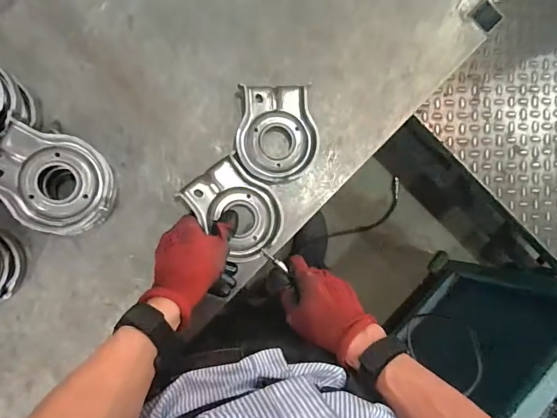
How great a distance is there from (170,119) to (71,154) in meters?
0.128

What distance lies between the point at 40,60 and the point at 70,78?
0.137ft

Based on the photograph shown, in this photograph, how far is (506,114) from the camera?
1.023m

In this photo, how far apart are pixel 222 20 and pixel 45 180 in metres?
0.297

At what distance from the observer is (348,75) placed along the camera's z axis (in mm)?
531

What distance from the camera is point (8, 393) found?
19.16 inches

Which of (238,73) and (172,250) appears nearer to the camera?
(172,250)

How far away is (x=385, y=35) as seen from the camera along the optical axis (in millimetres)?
537

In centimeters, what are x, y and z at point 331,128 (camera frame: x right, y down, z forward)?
(7.1, -10.7, 52.3)

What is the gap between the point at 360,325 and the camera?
431mm

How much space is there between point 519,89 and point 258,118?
2.836ft

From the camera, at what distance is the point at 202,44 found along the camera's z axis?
52.5 cm

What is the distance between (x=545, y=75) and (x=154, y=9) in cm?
101.8

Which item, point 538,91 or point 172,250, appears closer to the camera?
point 172,250

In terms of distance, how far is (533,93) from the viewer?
1029mm

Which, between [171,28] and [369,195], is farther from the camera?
[369,195]

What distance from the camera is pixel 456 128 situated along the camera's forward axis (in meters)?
1.007

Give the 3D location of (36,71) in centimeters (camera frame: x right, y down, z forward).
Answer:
(-30.4, -17.3, 50.4)

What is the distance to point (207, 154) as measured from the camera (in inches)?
20.20

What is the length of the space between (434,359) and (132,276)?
2.909ft

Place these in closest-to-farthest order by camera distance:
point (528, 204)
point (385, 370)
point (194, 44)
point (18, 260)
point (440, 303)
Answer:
1. point (385, 370)
2. point (18, 260)
3. point (194, 44)
4. point (528, 204)
5. point (440, 303)

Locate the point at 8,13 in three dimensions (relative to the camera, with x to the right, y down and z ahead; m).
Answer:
(-0.338, -0.245, 0.505)

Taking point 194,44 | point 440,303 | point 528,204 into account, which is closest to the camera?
point 194,44
